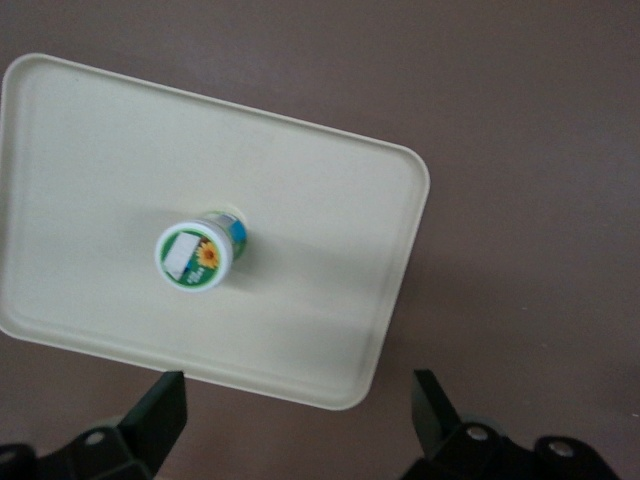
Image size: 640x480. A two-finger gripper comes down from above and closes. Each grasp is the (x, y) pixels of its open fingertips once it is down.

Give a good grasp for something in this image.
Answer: [[175, 210], [233, 285]]

